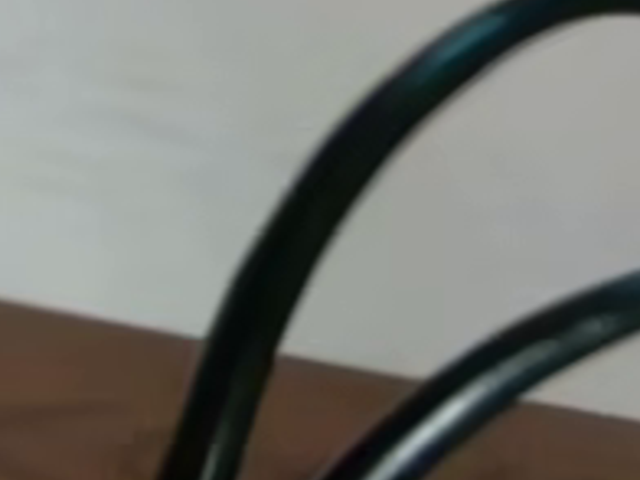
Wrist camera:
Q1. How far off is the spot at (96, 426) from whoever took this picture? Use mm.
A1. approximately 575 millimeters

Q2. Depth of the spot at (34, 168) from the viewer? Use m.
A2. approximately 0.557 meters

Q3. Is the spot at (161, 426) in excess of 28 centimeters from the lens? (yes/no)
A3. yes

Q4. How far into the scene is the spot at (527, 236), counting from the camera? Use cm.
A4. approximately 67.6 centimeters

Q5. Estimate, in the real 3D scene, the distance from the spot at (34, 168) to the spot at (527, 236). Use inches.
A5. approximately 12.0 inches

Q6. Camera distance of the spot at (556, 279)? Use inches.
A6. approximately 27.8 inches

